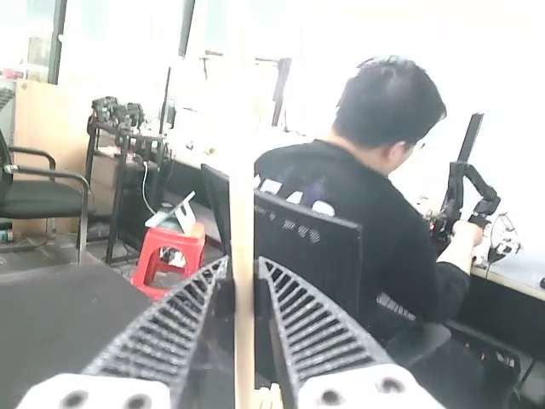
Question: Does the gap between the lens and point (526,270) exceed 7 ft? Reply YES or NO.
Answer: NO.

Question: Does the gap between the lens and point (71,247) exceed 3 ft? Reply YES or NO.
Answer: YES.

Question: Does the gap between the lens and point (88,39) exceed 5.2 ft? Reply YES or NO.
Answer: YES.

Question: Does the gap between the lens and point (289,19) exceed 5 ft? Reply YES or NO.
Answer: YES.

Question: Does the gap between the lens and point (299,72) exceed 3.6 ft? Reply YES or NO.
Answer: YES.

